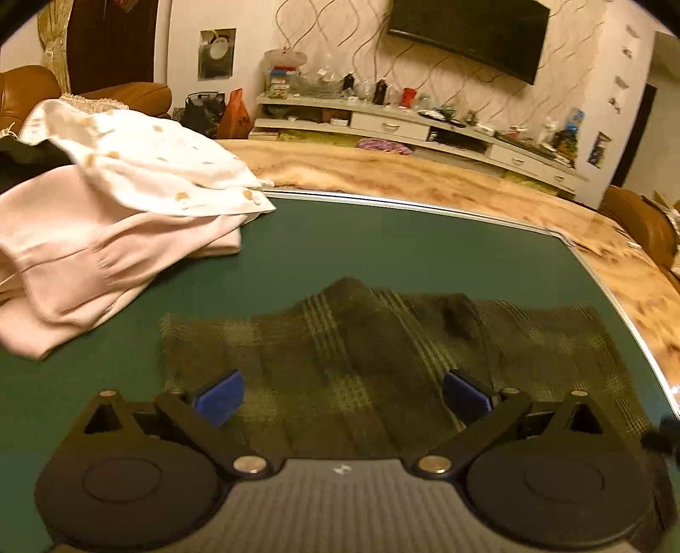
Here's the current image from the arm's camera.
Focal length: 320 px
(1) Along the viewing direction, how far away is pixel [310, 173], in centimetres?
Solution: About 46.3cm.
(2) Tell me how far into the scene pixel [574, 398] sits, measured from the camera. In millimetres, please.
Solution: Its depth is about 78mm.
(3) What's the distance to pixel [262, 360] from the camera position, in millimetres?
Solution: That's 189mm.
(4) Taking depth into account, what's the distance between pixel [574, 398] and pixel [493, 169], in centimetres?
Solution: It's about 212.1cm.
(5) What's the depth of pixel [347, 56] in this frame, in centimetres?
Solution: Estimated at 155.6cm.
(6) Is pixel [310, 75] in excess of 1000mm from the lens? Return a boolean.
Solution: True
